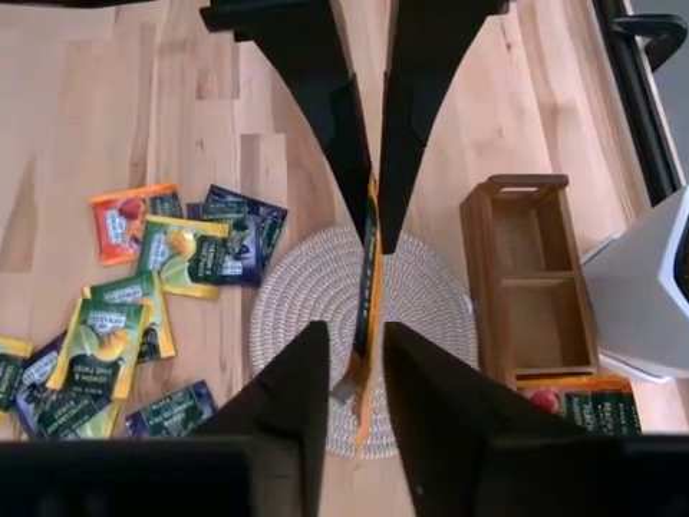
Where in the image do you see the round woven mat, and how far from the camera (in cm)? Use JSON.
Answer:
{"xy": [297, 310], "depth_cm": 39.9}

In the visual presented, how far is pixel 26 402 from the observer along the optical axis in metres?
0.35

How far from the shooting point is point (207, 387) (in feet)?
1.22

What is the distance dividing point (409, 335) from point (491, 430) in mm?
38

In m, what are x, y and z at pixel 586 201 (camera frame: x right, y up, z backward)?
(0.240, 0.057, -0.473)

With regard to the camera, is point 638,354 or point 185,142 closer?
point 638,354

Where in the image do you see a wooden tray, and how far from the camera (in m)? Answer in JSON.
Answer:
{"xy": [533, 273], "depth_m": 0.399}

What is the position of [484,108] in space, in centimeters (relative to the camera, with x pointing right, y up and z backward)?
(14.6, 15.7, -49.3)

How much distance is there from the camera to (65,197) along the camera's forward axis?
0.41m

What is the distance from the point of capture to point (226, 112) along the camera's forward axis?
0.45 m

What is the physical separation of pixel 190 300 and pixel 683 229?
1.213 ft

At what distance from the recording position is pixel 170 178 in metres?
0.43

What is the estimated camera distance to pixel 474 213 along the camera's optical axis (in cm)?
42.2

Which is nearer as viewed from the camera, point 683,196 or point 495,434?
point 495,434

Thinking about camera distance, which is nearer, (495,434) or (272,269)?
(495,434)

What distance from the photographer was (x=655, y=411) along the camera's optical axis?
413mm

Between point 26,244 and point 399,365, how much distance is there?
0.42 meters

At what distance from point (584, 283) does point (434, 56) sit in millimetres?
334

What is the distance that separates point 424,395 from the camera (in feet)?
0.25
